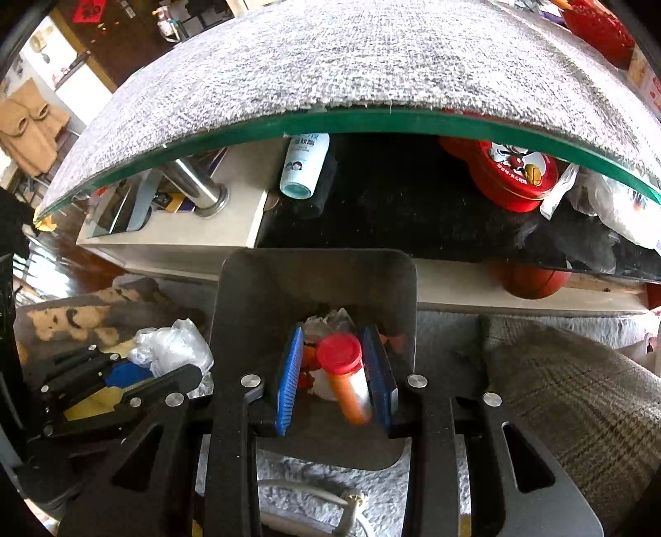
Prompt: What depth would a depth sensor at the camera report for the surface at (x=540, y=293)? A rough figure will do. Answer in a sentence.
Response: By my estimate, the surface at (x=540, y=293) is 256 millimetres from the camera.

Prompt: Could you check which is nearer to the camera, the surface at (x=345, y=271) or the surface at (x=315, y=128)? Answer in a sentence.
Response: Checking the surface at (x=345, y=271) against the surface at (x=315, y=128), the one with less depth is the surface at (x=315, y=128).

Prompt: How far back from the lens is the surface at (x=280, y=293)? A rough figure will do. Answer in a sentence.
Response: The surface at (x=280, y=293) lies at roughly 231 millimetres from the camera.

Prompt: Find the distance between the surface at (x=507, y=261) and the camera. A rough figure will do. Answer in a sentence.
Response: The depth of the surface at (x=507, y=261) is 217 millimetres.

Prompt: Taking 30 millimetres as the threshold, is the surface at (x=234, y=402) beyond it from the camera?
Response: Yes.

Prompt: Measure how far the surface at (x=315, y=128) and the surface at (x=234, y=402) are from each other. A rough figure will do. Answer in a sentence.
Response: The segment joining the surface at (x=315, y=128) and the surface at (x=234, y=402) has a length of 99 millimetres.

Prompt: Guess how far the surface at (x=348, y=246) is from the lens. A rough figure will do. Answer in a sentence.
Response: In this image, the depth of the surface at (x=348, y=246) is roughly 248 millimetres.

